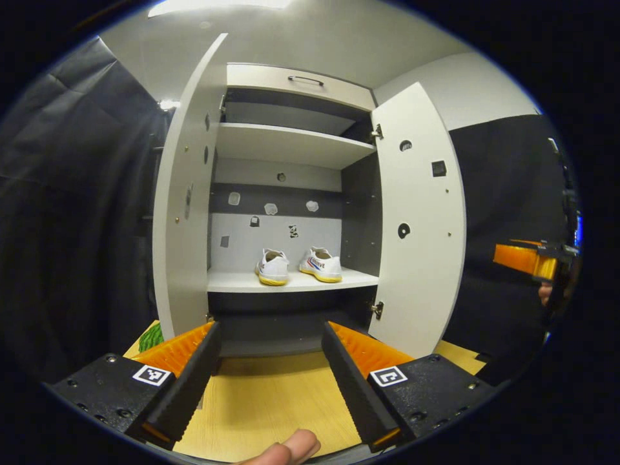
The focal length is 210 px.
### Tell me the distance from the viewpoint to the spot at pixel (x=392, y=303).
Approx. 46.1cm

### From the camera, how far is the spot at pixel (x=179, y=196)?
Approx. 19.4cm

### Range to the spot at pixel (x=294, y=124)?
Approx. 67.9cm

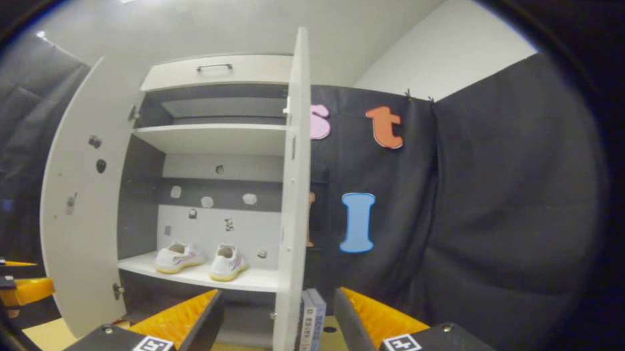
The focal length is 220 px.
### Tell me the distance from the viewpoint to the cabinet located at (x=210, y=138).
Approx. 60.6cm

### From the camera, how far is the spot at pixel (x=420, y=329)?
Approx. 7.1cm

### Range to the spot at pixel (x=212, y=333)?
Approx. 8.5cm

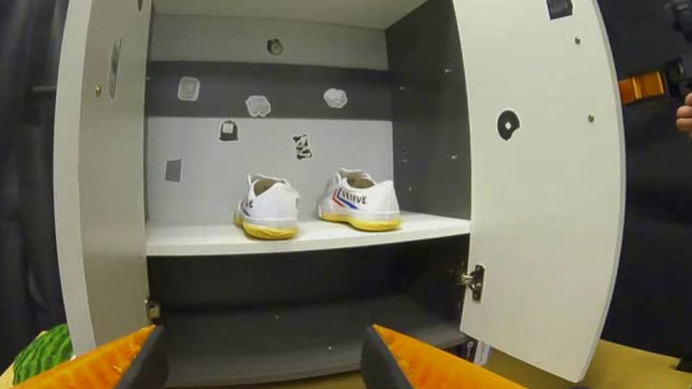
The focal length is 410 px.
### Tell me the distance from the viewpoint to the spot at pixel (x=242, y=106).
Approx. 69.7cm

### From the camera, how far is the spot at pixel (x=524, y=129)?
Approx. 44.8cm

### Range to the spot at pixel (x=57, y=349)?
Approx. 42.8cm

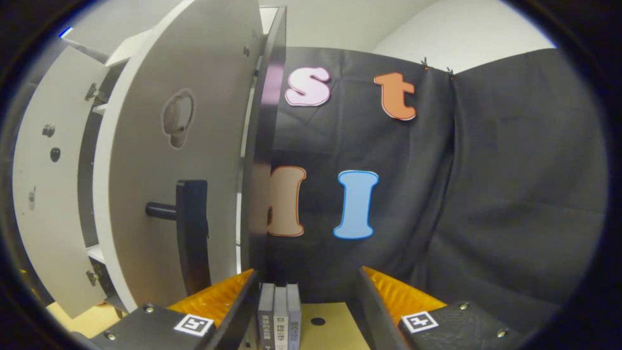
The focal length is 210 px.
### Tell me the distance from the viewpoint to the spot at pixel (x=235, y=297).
Approx. 9.3cm

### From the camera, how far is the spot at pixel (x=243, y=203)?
Approx. 31.2cm

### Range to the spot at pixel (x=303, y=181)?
Approx. 80.9cm

